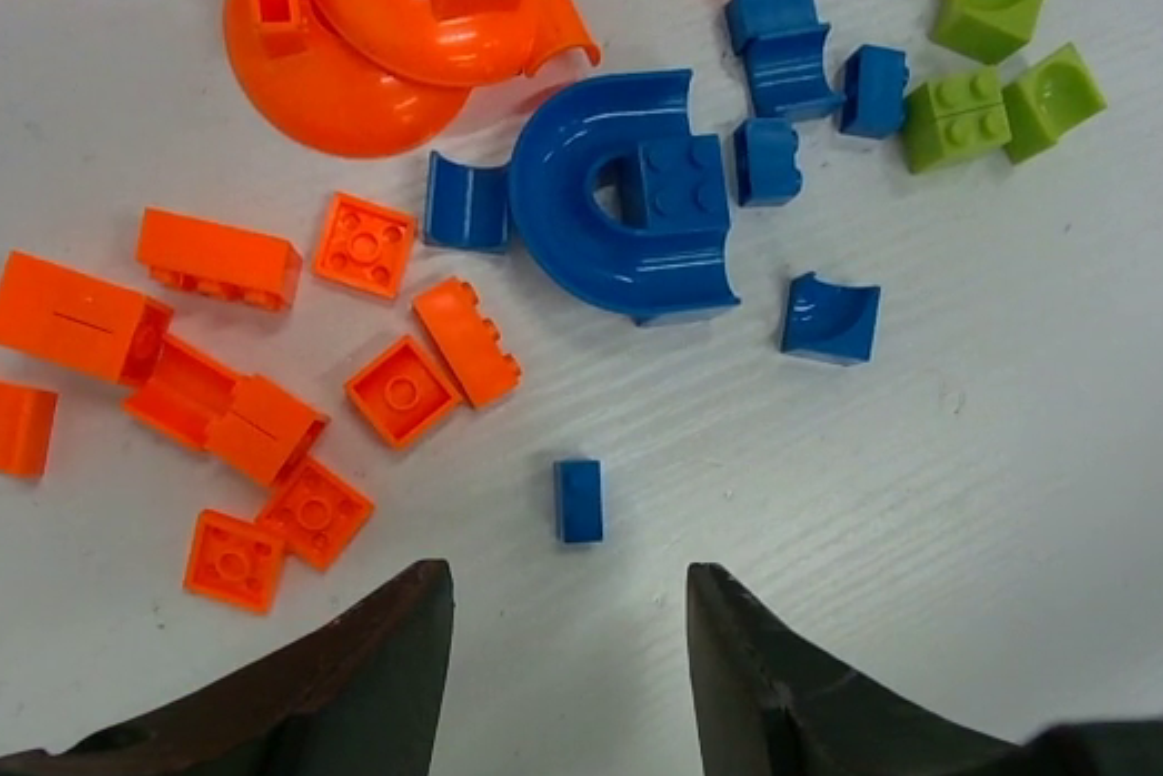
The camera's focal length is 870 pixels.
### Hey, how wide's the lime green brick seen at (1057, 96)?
0.019 metres.

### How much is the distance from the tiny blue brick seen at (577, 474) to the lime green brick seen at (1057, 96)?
0.129 metres.

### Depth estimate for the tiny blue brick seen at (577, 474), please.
0.166 metres.

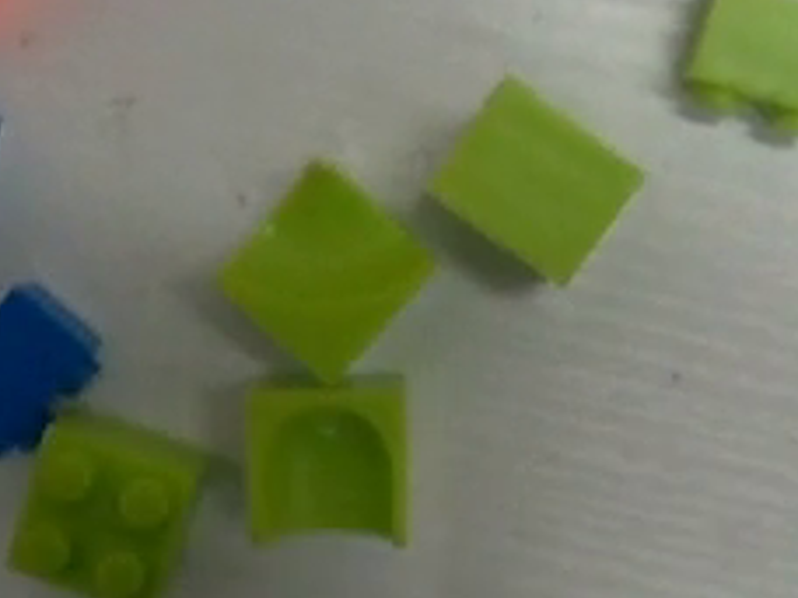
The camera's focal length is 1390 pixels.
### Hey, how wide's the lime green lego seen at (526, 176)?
0.015 metres.

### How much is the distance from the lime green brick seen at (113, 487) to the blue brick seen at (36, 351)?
0.017 metres.

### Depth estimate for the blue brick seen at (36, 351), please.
0.142 metres.

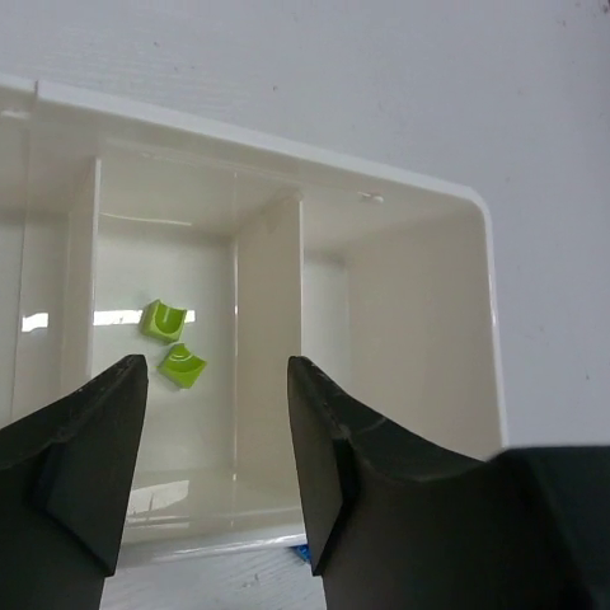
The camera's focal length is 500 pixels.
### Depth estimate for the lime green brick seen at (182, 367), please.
0.242 metres.

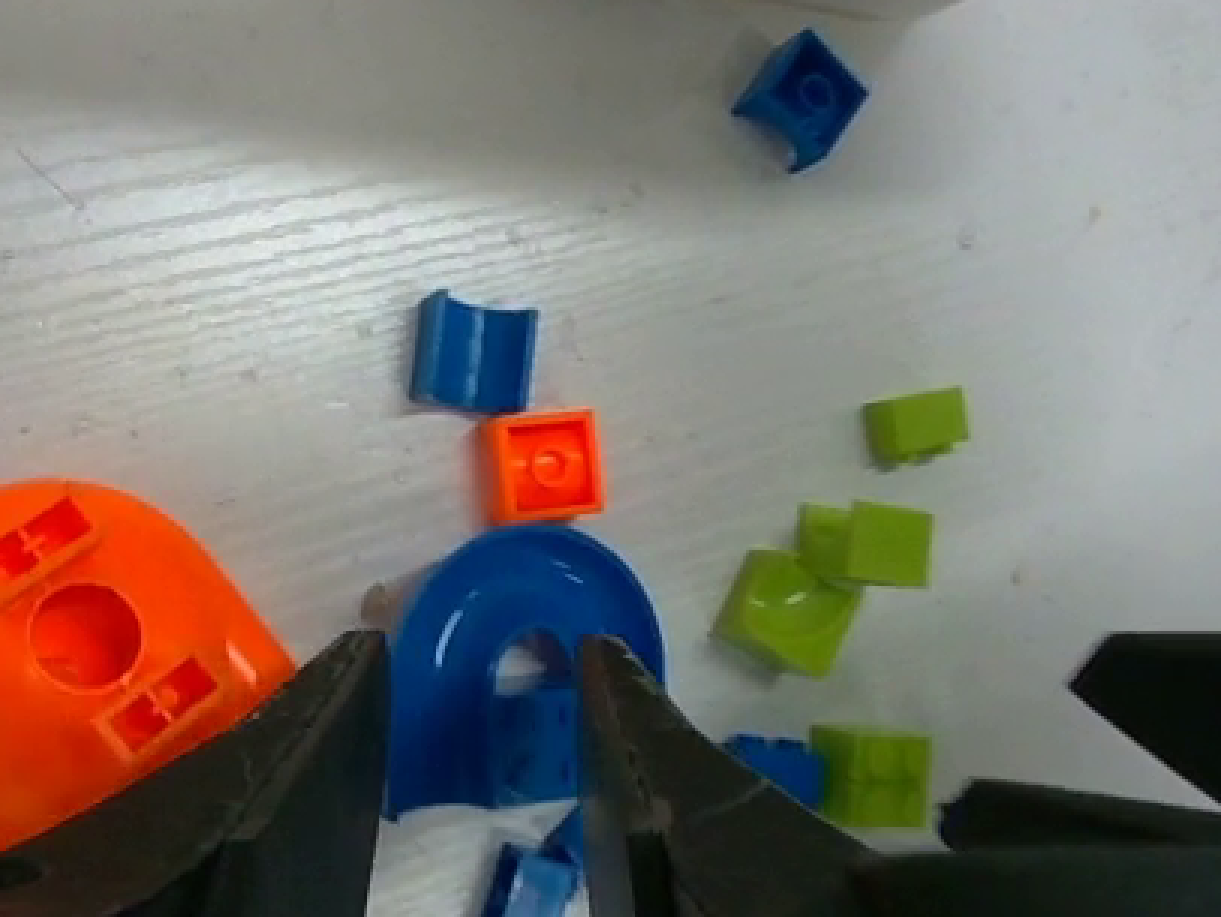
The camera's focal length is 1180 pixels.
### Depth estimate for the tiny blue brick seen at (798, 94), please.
0.190 metres.

